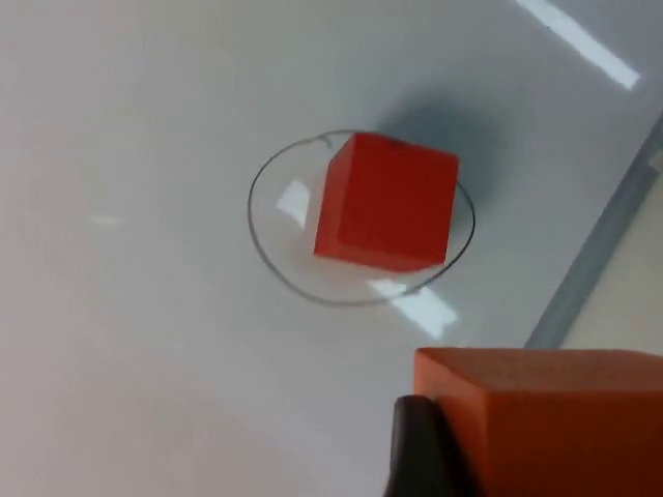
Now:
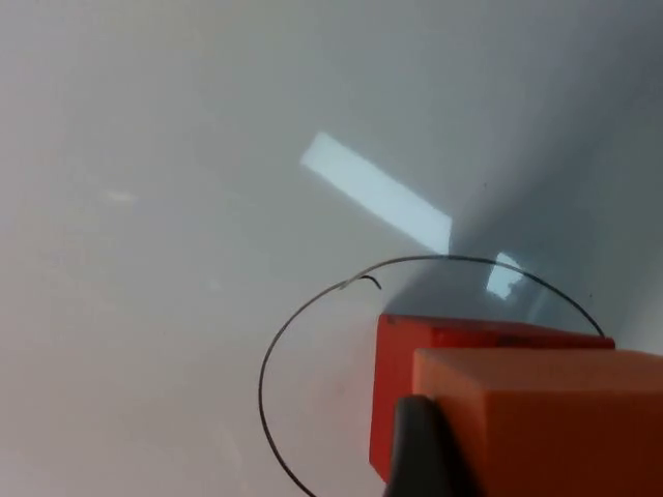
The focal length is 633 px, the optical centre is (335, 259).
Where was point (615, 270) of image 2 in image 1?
[481, 158]
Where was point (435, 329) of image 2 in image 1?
[355, 134]
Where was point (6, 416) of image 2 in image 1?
[88, 192]
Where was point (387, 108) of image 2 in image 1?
[342, 41]
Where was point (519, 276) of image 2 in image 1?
hidden
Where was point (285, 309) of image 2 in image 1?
[268, 152]
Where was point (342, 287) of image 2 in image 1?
[307, 143]
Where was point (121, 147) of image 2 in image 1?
[176, 42]
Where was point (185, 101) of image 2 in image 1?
[218, 21]
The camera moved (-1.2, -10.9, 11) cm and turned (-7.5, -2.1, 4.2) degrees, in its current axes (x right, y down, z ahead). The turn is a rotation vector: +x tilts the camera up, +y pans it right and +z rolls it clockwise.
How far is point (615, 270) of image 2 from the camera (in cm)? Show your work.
Same point in image 1: (481, 158)
Lens distortion: small
With the camera's turn undone = (481, 158) rotated by (7.5, 2.1, -4.2) degrees = (499, 58)
Shift in y = 58 - 270 = -212 px
Pixels from centre = 58 - 259 = -201 px
Depth = (focal length × move down - pixels from centre × move ahead) / shift = (633 × (-10.9) - (-201) × 11) / (-212) = (-6899.7 - (-2211)) / (-212) = -4688.7 / (-212) = 22.1 cm
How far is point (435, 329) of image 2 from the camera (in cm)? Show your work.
Same point in image 1: (355, 134)
Lens distortion: small
With the camera's turn undone = (355, 134) rotated by (7.5, 2.1, -4.2) degrees = (367, 43)
Shift in y = 43 - 329 = -286 px
Pixels from centre = 43 - 259 = -216 px
Depth = (focal length × move down - pixels from centre × move ahead) / shift = (633 × (-10.9) - (-216) × 11) / (-286) = (-6899.7 - (-2376)) / (-286) = -4523.7 / (-286) = 15.8 cm
